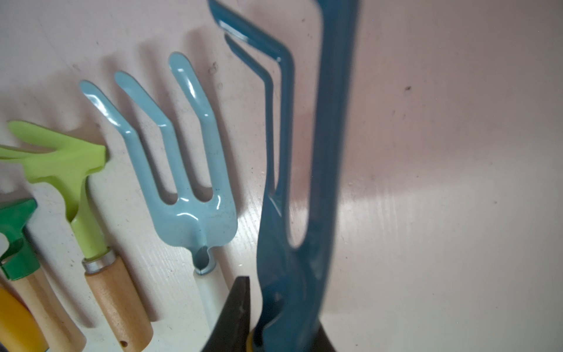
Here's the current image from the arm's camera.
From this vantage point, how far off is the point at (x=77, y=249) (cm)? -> Roughly 16.7 centimeters.
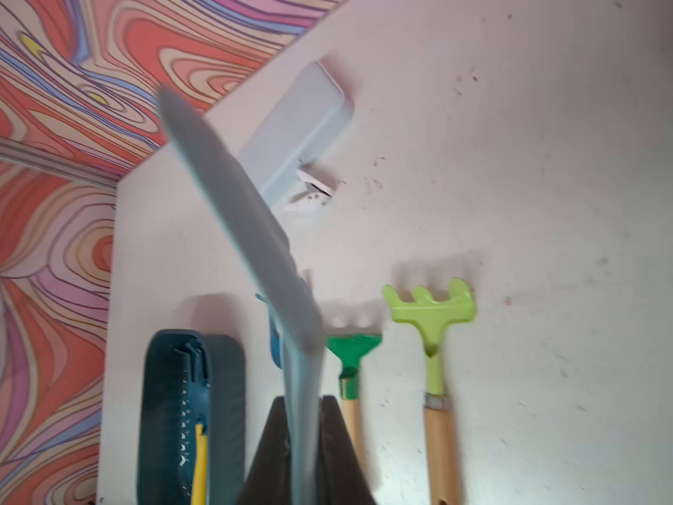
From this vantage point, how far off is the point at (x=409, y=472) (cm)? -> Roughly 26.6 centimeters.
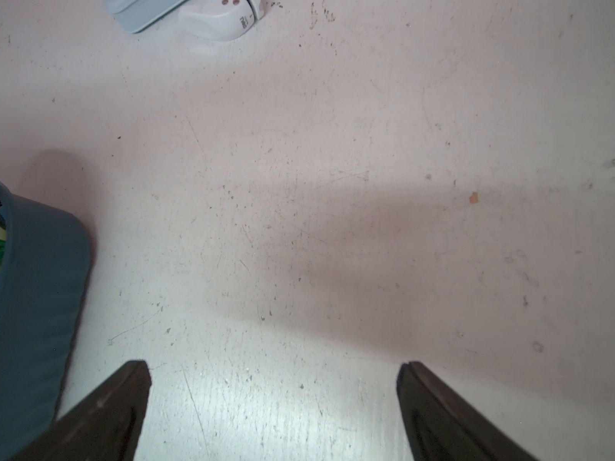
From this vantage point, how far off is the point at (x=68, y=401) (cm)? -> Roughly 18.6 centimeters.
